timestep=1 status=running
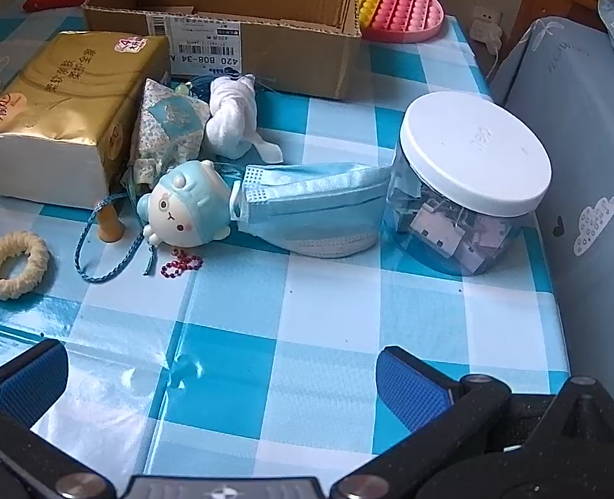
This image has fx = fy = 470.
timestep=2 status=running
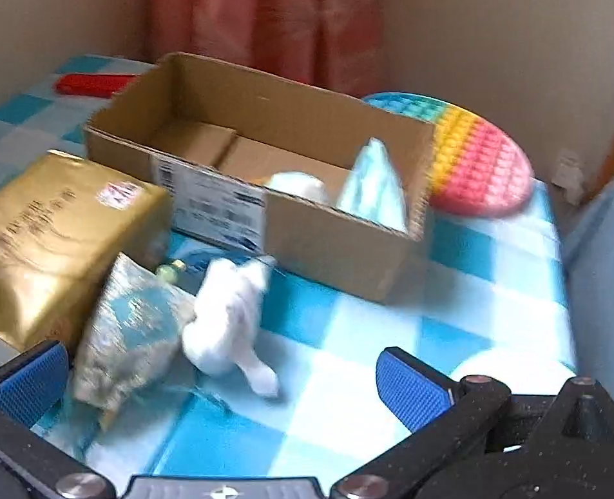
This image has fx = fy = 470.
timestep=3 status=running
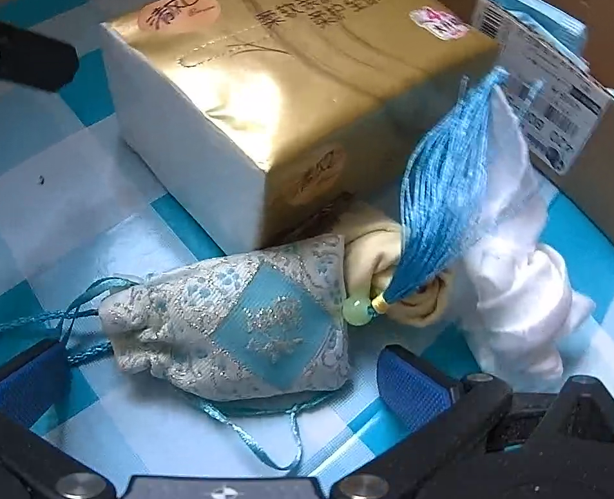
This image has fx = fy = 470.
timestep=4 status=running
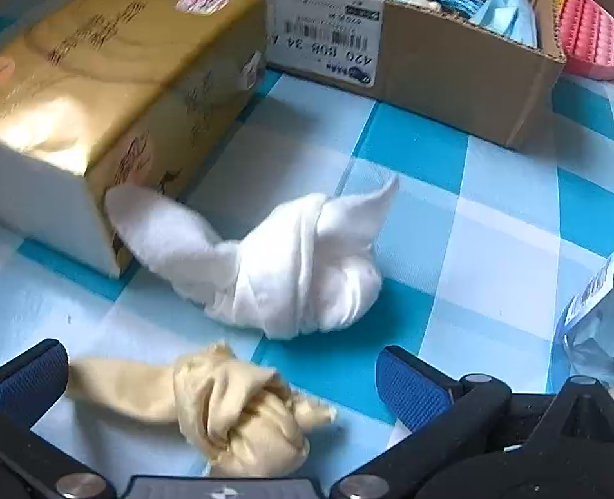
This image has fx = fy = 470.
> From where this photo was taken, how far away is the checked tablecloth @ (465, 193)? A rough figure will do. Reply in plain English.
Relative to the camera, the checked tablecloth @ (465, 193) sits at a depth of 223 millimeters.
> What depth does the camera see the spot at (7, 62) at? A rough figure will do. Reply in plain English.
The depth of the spot at (7, 62) is 158 millimeters.
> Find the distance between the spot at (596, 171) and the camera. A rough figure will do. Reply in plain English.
The camera is separated from the spot at (596, 171) by 250 millimeters.
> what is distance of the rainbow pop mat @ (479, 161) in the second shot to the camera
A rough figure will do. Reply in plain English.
The estimated depth of the rainbow pop mat @ (479, 161) in the second shot from the camera is 460 millimeters.
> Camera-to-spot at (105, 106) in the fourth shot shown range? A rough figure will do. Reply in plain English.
The z-distance from the camera to the spot at (105, 106) in the fourth shot shown is 145 millimeters.
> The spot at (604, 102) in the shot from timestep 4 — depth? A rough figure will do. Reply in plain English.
Looking through the camera, the spot at (604, 102) in the shot from timestep 4 is about 301 millimeters away.
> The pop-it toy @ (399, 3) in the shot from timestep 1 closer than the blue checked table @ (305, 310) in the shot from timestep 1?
No
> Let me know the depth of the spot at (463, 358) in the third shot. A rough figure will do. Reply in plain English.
From where the picture was taken, the spot at (463, 358) in the third shot is about 168 millimeters away.
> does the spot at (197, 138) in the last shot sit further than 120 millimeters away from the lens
Yes
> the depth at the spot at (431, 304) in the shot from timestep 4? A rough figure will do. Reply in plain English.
In camera coordinates, the spot at (431, 304) in the shot from timestep 4 has a depth of 185 millimeters.
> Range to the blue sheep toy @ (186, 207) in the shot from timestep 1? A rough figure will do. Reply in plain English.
The blue sheep toy @ (186, 207) in the shot from timestep 1 sits 251 millimeters from the camera.
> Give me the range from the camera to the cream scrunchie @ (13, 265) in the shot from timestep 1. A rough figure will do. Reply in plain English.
Looking through the camera, the cream scrunchie @ (13, 265) in the shot from timestep 1 is about 256 millimeters away.
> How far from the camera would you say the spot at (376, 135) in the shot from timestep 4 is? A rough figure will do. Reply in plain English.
The z-distance from the camera to the spot at (376, 135) in the shot from timestep 4 is 239 millimeters.
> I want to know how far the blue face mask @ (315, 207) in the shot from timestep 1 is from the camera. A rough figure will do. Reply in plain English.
The picture puts the blue face mask @ (315, 207) in the shot from timestep 1 at a depth of 260 millimeters.
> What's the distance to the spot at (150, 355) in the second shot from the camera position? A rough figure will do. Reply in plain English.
The picture puts the spot at (150, 355) in the second shot at a depth of 221 millimeters.
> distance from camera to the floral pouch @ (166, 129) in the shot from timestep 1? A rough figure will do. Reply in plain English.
The range from the camera to the floral pouch @ (166, 129) in the shot from timestep 1 is 285 millimeters.
